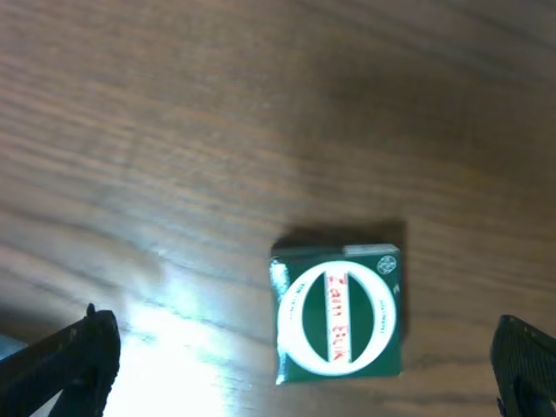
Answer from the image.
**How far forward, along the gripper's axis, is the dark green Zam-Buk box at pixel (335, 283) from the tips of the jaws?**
Roughly 3.1 inches ahead of the tips.

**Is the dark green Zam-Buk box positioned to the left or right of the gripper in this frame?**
The dark green Zam-Buk box? right.

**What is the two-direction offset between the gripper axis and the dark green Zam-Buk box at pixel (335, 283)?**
Shift 0.6 inches to the right and 1.5 inches down.

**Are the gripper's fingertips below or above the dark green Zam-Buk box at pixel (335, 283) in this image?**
In the image, the gripper's fingertips are below the dark green Zam-Buk box at pixel (335, 283).

